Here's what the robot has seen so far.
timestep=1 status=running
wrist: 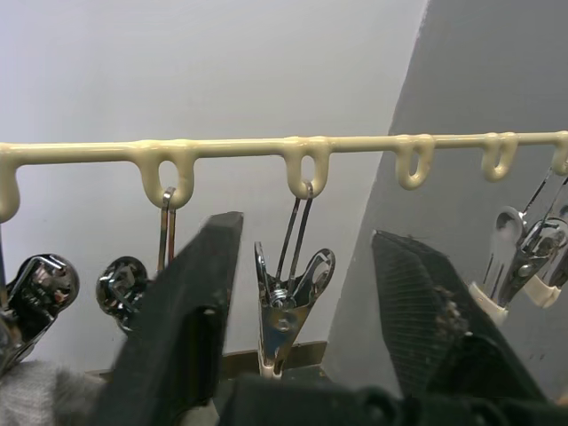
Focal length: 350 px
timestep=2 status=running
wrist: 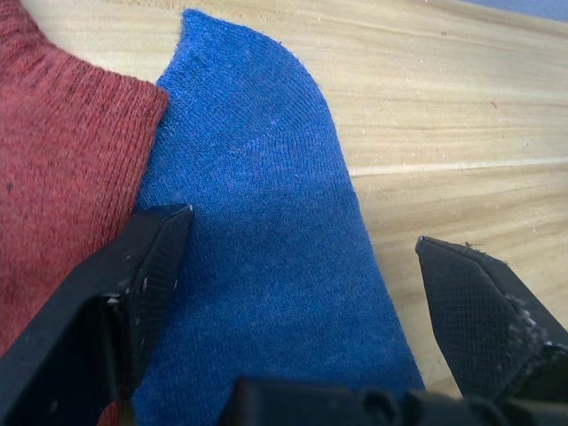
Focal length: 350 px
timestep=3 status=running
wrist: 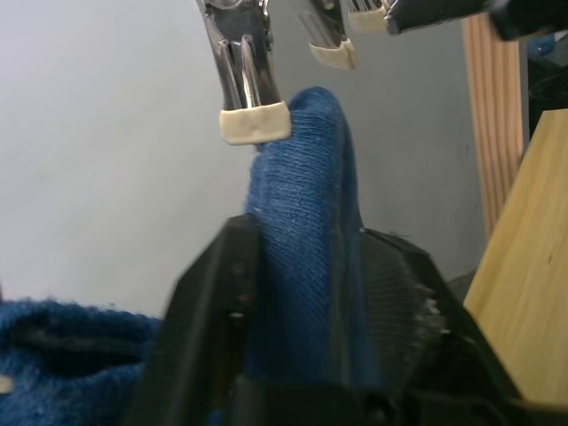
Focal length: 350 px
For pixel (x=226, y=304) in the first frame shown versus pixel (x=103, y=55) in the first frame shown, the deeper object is pixel (x=103, y=55) in the first frame shown.
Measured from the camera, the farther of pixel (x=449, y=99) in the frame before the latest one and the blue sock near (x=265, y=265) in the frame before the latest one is pixel (x=449, y=99) in the frame before the latest one.
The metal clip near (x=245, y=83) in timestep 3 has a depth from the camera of 4.0 inches.
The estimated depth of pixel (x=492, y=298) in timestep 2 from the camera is 2.7 inches.
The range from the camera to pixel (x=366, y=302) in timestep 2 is 4.2 inches.
